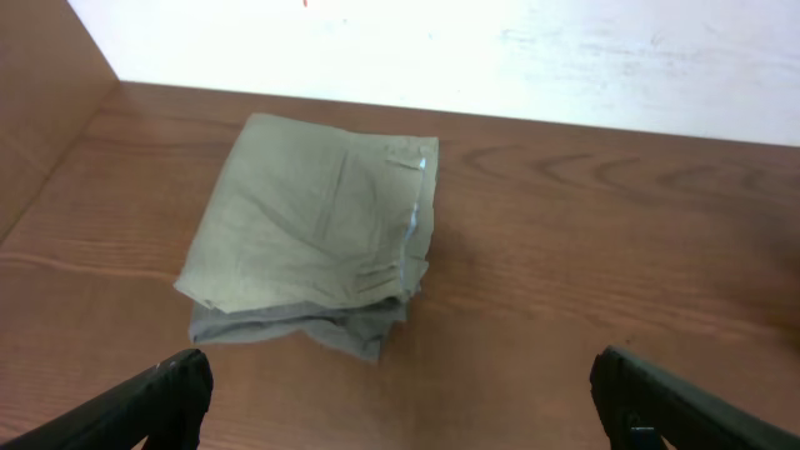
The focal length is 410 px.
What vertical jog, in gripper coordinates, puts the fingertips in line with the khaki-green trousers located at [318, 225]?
down by 6 in
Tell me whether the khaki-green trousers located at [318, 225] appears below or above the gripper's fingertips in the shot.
above
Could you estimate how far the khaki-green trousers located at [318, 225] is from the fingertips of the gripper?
17 in
